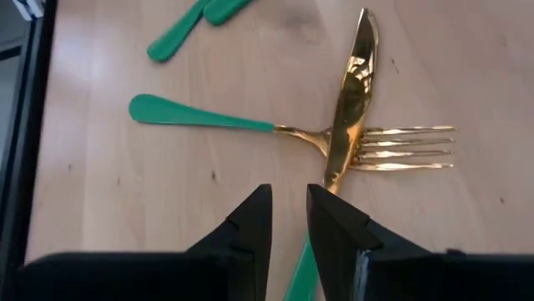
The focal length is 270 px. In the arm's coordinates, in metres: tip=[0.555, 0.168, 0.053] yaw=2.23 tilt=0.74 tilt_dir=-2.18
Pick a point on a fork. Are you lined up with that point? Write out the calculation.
Fork: pixel (292, 135)
Going straight down, the gripper lands at: (308, 213)
Gap right in the picture ≈ -0.007 m
Gap up in the picture ≈ 0.046 m
Picture right, in the arm's axes = (cos(yaw), sin(yaw)) = (cos(2.23), sin(2.23)) = (-0.612, 0.790)
Picture up, in the arm's axes = (-sin(yaw), cos(yaw)) = (-0.790, -0.612)
Move = gap right * picture right + gap up * picture up = -0.007 * (-0.612, 0.790) + 0.046 * (-0.790, -0.612) = (-0.032, -0.034) m
Goal = tip + move = (0.555, 0.168) + (-0.032, -0.034) = (0.523, 0.134) m
Distance to move = sqrt((-0.032)^2 + (-0.034)^2) = 0.047 m
Lined up (within 0.02 m)? 0.047 >= 0.02, so no
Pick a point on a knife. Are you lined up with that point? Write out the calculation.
Knife: pixel (352, 96)
Going straight down, the gripper lands at: (308, 213)
Gap right in the picture ≈ 0.031 m
Gap up in the picture ≈ 0.067 m
Picture right, in the arm's axes = (cos(yaw), sin(yaw)) = (cos(2.23), sin(2.23)) = (-0.612, 0.790)
Picture up, in the arm's axes = (-sin(yaw), cos(yaw)) = (-0.790, -0.612)
Move = gap right * picture right + gap up * picture up = 0.031 * (-0.612, 0.790) + 0.067 * (-0.790, -0.612) = (-0.072, -0.017) m
Goal = tip + move = (0.555, 0.168) + (-0.072, -0.017) = (0.483, 0.151) m
Distance to move = sqrt((-0.072)^2 + (-0.017)^2) = 0.074 m
Lined up (within 0.02 m)? 0.074 >= 0.02, so no
